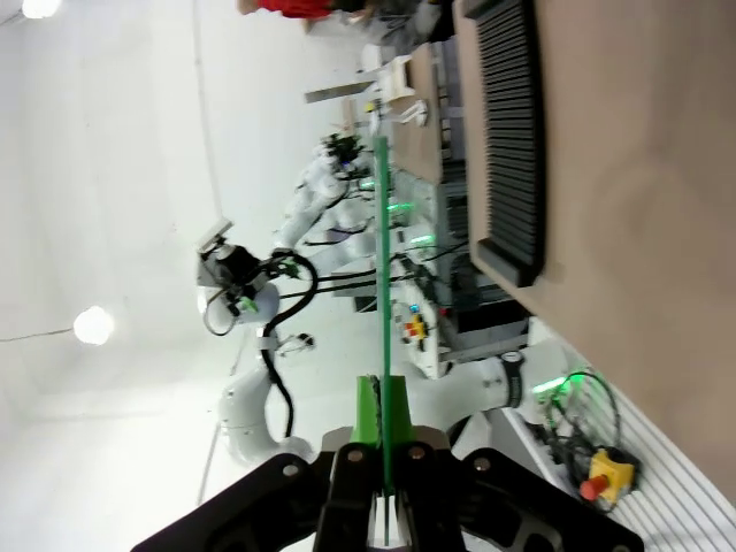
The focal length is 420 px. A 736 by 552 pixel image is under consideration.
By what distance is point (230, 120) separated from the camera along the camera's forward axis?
4366 millimetres

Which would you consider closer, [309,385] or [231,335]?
[309,385]

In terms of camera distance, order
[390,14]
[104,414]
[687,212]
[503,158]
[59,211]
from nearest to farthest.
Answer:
[687,212], [503,158], [390,14], [104,414], [59,211]

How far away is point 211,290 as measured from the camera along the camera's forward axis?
0.733 meters

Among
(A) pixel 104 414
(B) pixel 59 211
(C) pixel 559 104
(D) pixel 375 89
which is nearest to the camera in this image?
(C) pixel 559 104

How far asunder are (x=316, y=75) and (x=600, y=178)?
4.644m

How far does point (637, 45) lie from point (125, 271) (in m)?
5.542

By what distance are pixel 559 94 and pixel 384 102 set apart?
1929 mm

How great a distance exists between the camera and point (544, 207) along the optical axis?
0.575 meters

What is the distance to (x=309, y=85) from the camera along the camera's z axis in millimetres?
4395

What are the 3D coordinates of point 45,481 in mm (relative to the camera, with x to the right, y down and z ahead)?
(-3104, 1881, 2755)

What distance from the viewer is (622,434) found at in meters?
0.630

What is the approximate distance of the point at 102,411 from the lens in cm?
381.1

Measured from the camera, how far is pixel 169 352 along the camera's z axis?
16.359ft

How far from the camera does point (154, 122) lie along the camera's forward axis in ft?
13.684

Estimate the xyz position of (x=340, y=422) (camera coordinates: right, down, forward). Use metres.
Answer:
(-0.260, 1.262, 3.655)

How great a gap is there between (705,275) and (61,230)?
5912 millimetres

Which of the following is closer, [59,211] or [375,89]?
[375,89]

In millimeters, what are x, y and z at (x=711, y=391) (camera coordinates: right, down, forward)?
(325, 101, 287)

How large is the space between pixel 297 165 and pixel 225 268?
4275 millimetres

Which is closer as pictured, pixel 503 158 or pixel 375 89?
pixel 503 158

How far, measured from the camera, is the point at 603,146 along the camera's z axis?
413mm

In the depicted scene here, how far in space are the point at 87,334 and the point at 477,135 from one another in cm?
338.1
